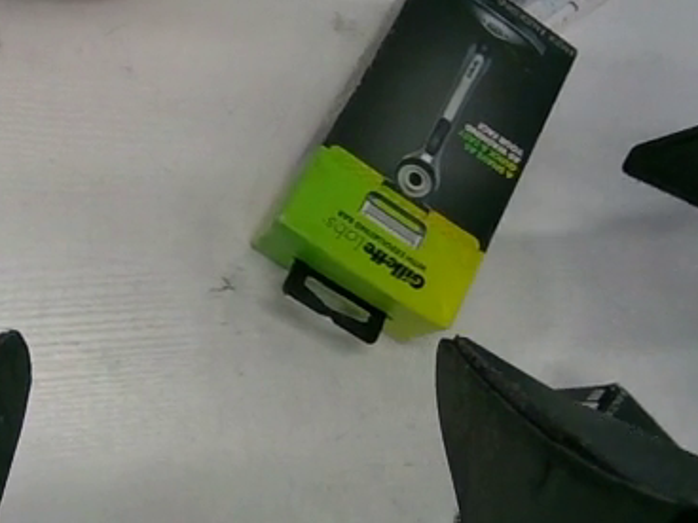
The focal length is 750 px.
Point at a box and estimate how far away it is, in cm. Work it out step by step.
Location: (380, 234)
Edges: (342, 110), (504, 210)
Apparent size = √((504 − 342)² + (210 − 110)²) = 190 px
Actual size ≈ 9.5 cm
Depth = focal length × actual size ÷ apparent size = 750 × 9.5 ÷ 190 = 37.5 cm
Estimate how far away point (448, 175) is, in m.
0.367
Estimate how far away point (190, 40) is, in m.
0.405
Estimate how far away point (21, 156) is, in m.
0.367
